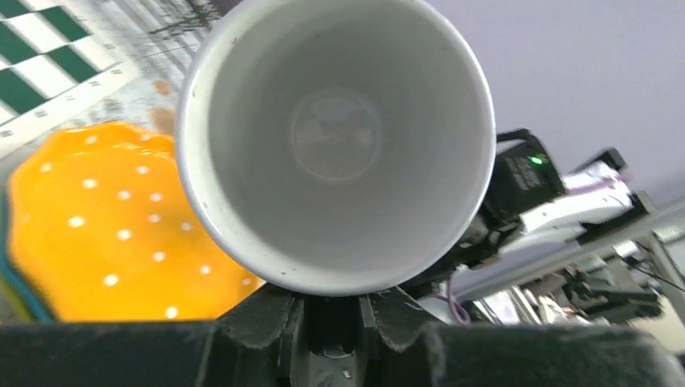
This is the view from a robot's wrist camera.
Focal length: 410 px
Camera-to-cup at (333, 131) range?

around 137 mm

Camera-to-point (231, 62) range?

around 88 mm

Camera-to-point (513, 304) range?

around 1155 mm

